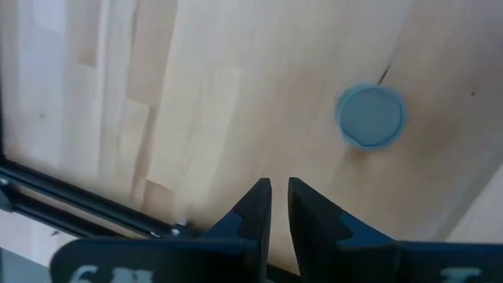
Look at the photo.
<question>distance gripper fingertips→the black rail in cm? Just the number.</question>
<answer>39.5</answer>
<question>Gripper aimed at the round teal-rimmed can, within 5 centimeters? (Y/N)</question>
<answer>N</answer>
<question>After a 6 centimeters push forward along its pointing axis, is the end effector still shy of the round teal-rimmed can? (Y/N)</question>
<answer>Y</answer>
